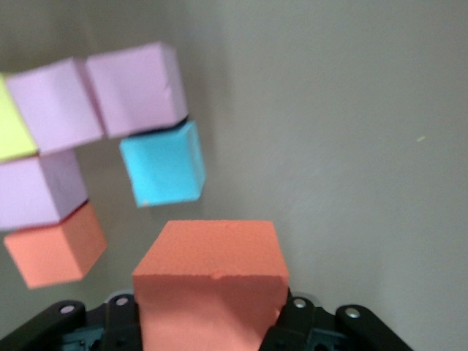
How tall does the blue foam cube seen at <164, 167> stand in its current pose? The blue foam cube seen at <164, 167> rises 58 millimetres from the table.
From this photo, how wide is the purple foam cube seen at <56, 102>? The true width of the purple foam cube seen at <56, 102> is 59 millimetres.
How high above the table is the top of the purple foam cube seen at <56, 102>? The top of the purple foam cube seen at <56, 102> is 61 millimetres above the table.
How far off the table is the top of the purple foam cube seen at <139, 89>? Measured up from the table, the highest point of the purple foam cube seen at <139, 89> is at 58 millimetres.
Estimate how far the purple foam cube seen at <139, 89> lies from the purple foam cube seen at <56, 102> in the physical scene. The distance separating the purple foam cube seen at <56, 102> and the purple foam cube seen at <139, 89> is roughly 68 millimetres.
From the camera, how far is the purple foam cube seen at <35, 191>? Looking through the camera, the purple foam cube seen at <35, 191> is about 254 millimetres away.
